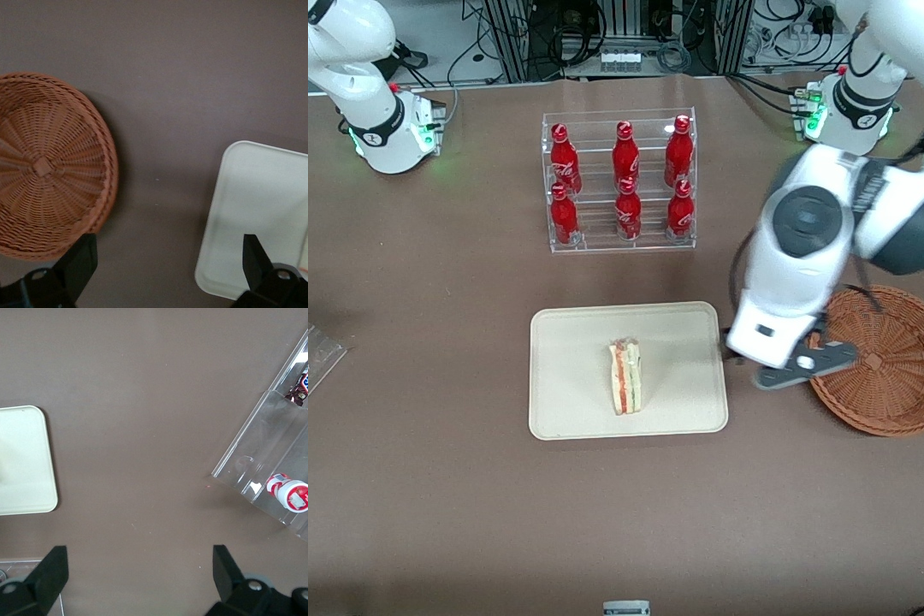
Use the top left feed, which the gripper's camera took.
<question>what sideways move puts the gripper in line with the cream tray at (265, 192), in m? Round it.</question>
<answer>Right 0.14 m.</answer>
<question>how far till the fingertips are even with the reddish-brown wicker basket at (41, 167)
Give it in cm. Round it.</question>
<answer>26 cm.</answer>
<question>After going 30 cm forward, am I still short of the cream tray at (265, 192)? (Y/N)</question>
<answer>N.</answer>
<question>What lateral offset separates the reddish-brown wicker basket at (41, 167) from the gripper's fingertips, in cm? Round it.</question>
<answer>Left 24 cm.</answer>
